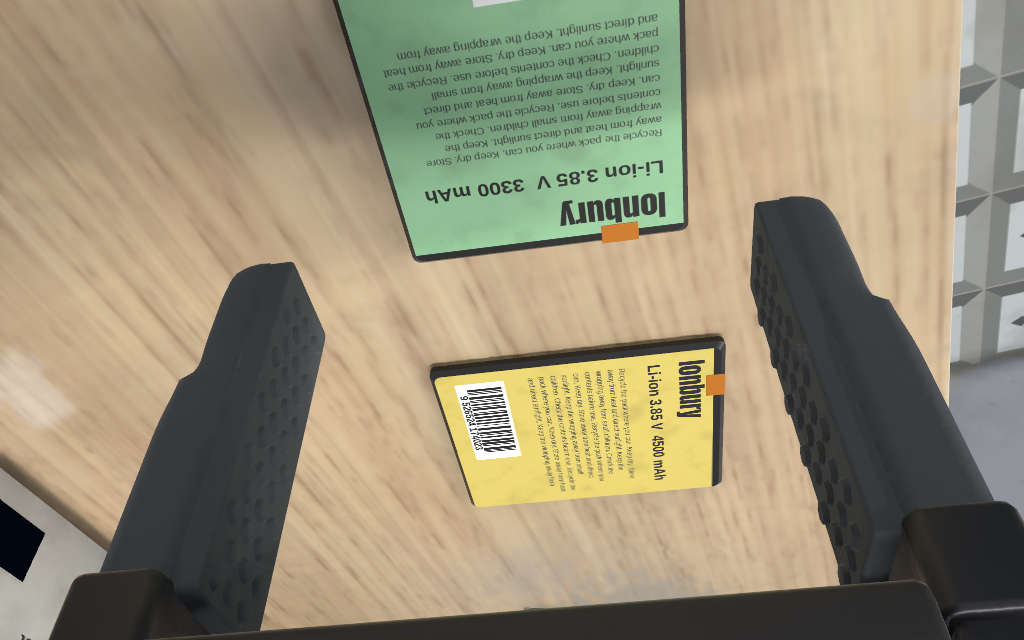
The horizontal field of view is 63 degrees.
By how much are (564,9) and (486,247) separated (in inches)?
2.21

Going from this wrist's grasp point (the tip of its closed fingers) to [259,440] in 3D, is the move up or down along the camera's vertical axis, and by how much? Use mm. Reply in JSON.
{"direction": "down", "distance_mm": 23}

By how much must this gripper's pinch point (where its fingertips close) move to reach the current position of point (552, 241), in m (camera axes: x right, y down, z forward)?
(0.007, -0.010, 0.055)

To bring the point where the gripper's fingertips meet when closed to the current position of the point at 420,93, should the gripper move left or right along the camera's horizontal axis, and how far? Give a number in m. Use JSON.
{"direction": "left", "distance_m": 0.020}

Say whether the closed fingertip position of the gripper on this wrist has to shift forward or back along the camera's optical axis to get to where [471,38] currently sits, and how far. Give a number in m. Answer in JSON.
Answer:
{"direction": "forward", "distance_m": 0.022}

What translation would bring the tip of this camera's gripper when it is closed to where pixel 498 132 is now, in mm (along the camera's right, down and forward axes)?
(-5, -30, 36)

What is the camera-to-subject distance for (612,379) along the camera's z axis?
216 mm

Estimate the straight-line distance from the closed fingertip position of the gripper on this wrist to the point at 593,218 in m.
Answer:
0.055

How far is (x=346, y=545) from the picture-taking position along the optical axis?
279 mm

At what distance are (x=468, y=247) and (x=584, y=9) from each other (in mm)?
59

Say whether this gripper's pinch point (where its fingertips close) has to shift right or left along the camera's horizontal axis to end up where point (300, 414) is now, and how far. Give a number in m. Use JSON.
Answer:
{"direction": "left", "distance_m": 0.033}

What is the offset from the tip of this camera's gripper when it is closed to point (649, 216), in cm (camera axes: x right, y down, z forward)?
(2.8, -1.5, 5.0)

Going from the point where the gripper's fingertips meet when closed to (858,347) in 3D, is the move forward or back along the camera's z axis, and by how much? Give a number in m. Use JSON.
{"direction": "back", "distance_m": 0.034}

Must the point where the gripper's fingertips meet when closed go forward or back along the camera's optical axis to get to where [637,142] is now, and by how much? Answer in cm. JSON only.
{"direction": "forward", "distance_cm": 3.7}

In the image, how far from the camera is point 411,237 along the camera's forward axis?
184mm

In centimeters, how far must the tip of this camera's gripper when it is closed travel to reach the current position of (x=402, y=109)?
5.2

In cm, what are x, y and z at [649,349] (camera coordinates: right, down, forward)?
(3.5, 0.7, 21.0)

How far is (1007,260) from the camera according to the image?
4.498ft

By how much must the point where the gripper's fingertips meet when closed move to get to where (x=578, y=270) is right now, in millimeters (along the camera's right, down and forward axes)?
(14, -4, 66)

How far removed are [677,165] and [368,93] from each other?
2.50 inches
